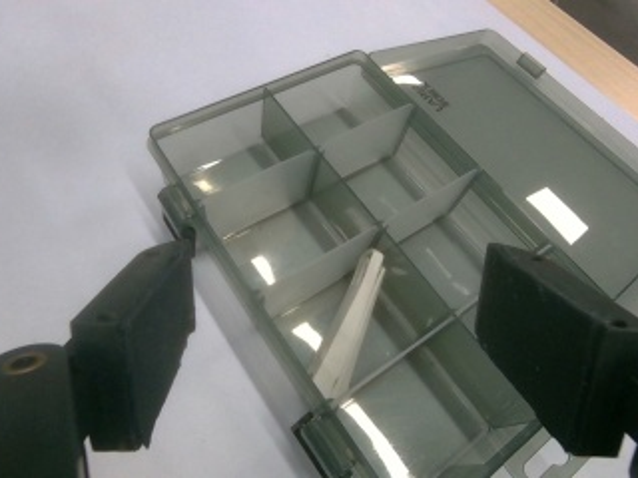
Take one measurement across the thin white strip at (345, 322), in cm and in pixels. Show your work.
Physical size ≈ 1.4 cm
Edge pixels: (333, 318), (365, 328)
Apparent size = √((365 − 333)² + (328 − 318)²) = 34 px
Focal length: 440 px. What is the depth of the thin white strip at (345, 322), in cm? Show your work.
Depth = focal length × physical size ÷ apparent size = 440 × 1.4 ÷ 34 = 18.1 cm
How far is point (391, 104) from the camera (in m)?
0.245
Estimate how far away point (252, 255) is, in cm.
21.9
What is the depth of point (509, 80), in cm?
30.5
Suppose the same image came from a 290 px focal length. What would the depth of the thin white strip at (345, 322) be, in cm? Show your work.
Depth = focal length × physical size ÷ apparent size = 290 × 1.4 ÷ 34 = 11.9 cm
